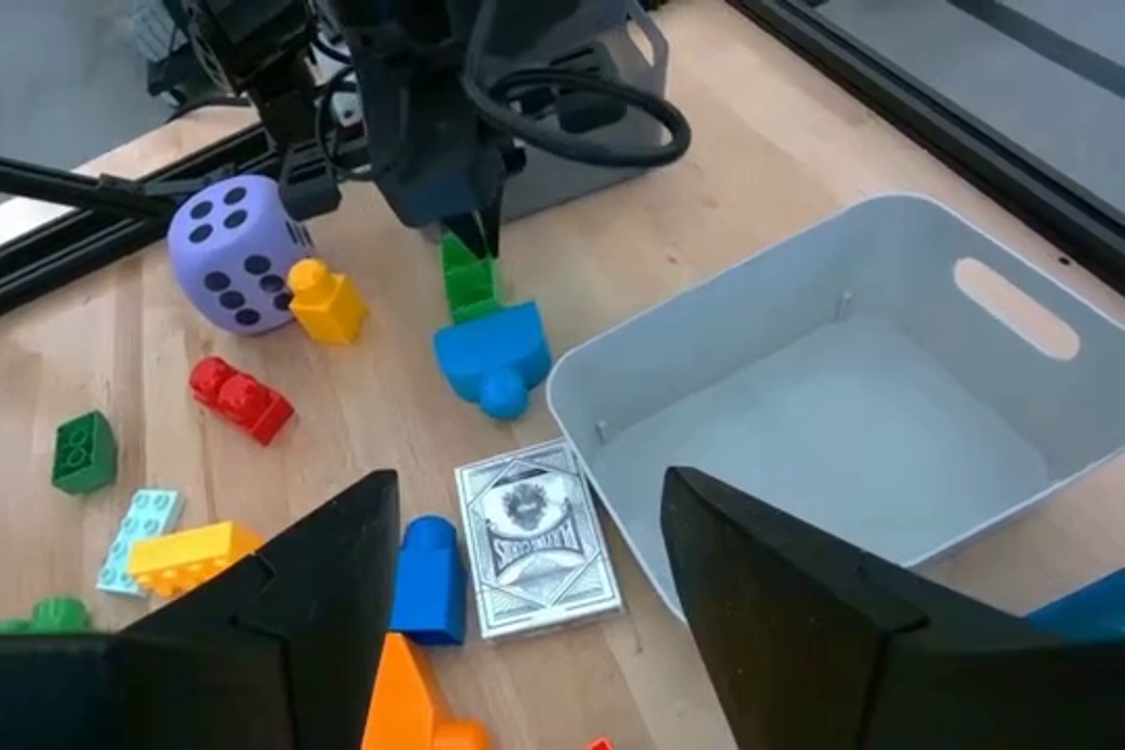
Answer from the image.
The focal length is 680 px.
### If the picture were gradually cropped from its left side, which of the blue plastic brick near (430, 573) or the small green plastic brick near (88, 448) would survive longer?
The blue plastic brick

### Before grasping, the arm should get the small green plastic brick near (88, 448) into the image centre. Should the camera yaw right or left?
Left

